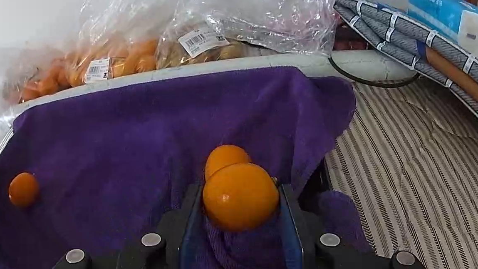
Q: Does the smoother orange at x=241, y=197 span more than 44 millimeters in width?
A. No
B. Yes
A: A
Q: To put the kumquat where the smoother orange at x=241, y=197 is, should it go right or left in the photo?
A. left
B. right
A: B
Q: depth relative to the camera, the smoother orange at x=241, y=197 vs the kumquat: farther or closer?
A. closer
B. farther
A: A
